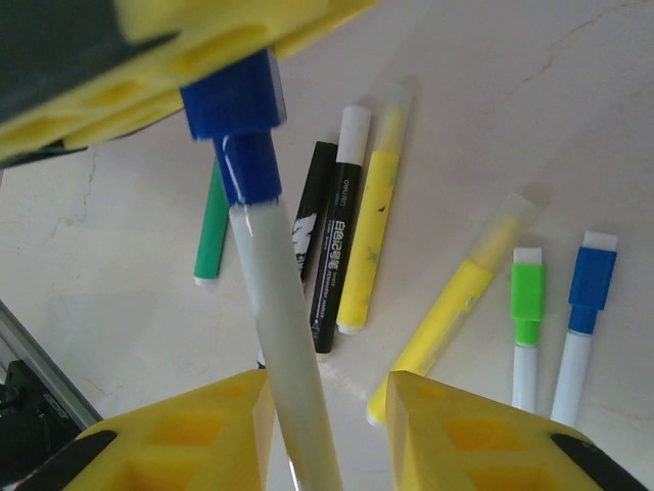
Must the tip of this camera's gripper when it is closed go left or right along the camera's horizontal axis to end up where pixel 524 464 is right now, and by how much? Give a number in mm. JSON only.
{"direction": "right", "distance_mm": 27}

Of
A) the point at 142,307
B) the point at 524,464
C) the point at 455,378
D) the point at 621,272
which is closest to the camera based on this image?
the point at 524,464

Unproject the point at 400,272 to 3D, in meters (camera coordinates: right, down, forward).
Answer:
(0.040, 0.014, 0.212)

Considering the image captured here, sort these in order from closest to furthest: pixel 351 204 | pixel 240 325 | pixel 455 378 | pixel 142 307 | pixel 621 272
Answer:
1. pixel 621 272
2. pixel 455 378
3. pixel 351 204
4. pixel 240 325
5. pixel 142 307

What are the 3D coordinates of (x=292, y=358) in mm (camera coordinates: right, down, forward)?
(-6, 20, 70)

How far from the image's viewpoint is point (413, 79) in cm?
21.2

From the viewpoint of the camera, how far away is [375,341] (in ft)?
0.717

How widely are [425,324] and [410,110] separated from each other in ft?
0.364

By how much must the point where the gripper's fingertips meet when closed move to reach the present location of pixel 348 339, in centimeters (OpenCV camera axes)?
(1.2, 1.9, 13.3)

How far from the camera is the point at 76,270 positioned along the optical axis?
0.390 metres

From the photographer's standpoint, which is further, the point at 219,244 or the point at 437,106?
the point at 219,244

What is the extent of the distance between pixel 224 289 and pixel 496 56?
0.704 feet

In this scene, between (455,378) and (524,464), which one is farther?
(455,378)

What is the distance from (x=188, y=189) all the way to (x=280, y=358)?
261mm

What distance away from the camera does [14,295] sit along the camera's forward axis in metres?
0.462

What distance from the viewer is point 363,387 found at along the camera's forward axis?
0.221m

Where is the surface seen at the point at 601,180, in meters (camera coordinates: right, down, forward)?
(0.116, -0.027, 0.166)

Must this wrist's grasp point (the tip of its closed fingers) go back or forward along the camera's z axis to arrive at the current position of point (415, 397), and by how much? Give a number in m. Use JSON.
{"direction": "back", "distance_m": 0.018}

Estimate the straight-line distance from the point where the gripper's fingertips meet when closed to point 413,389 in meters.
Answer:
0.022

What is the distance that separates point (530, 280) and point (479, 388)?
5.8cm

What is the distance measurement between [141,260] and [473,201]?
10.52 inches

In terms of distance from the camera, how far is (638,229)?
15.9 cm

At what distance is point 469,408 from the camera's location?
7.1 centimetres

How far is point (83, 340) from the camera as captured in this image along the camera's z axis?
0.378 metres

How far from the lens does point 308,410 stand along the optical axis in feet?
0.241

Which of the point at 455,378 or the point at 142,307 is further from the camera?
the point at 142,307

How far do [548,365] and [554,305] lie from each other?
2.7cm
